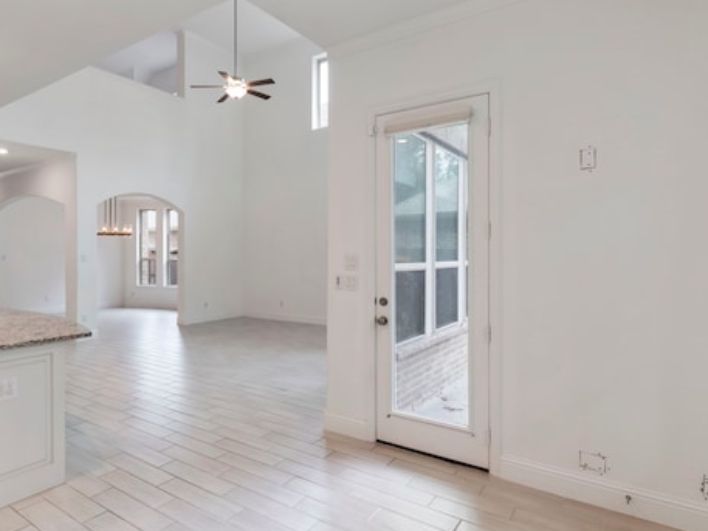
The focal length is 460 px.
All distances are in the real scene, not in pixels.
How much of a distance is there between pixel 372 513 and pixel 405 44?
2893 millimetres

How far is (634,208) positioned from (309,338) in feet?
18.8

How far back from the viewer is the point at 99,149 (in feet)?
23.6

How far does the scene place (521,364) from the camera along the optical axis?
9.20ft

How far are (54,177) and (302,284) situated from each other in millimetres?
4725

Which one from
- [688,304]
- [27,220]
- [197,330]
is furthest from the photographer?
[27,220]

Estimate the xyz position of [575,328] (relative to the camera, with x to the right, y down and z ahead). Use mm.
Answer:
(1204, 347, 2654)

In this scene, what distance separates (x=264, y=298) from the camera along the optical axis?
9.60 meters

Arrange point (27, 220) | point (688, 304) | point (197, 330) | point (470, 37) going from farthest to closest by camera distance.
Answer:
1. point (27, 220)
2. point (197, 330)
3. point (470, 37)
4. point (688, 304)

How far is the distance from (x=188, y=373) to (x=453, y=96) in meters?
4.09

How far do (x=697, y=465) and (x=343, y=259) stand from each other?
89.6 inches

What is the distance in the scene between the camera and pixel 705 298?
93.2 inches

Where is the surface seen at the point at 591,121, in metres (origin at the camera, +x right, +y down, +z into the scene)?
(1.26, -0.77, 2.58)

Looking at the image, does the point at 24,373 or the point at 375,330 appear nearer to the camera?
the point at 24,373

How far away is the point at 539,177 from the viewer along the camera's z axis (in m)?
2.72

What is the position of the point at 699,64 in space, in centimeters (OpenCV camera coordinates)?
(164, -96, 234)

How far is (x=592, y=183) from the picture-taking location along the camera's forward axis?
2583 millimetres

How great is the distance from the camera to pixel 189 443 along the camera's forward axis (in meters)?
3.29

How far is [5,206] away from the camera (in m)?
9.07

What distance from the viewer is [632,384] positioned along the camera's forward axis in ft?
8.26

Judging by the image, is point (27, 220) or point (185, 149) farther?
point (27, 220)

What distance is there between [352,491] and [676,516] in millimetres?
1617

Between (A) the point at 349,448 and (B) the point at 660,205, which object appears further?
(A) the point at 349,448
